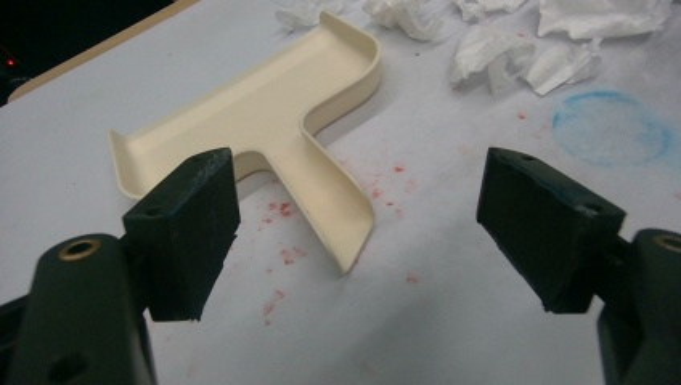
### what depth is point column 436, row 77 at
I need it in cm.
20.8 centimetres.

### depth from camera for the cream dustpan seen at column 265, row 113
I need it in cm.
22.5 centimetres.

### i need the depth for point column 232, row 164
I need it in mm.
102 millimetres.

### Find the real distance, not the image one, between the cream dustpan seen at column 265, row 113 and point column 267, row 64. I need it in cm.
5.6 centimetres.

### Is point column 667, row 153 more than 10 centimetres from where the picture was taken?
Yes.

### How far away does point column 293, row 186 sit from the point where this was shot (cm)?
18.3 centimetres.

